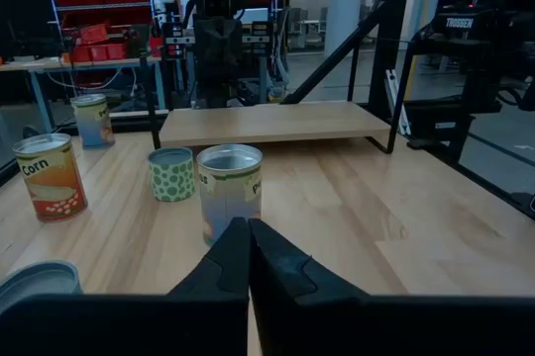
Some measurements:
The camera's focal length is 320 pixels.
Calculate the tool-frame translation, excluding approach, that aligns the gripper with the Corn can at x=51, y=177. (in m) left: 0.228 m, down: 0.077 m
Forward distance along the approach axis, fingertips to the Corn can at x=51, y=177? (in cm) roughly 28.2 cm
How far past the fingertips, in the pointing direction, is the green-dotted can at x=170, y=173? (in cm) roughly 32.0 cm
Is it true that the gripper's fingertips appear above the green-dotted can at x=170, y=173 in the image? no
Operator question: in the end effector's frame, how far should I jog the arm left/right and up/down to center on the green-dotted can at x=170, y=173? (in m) left: 0.083 m, down: 0.085 m
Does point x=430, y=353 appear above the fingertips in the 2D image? no
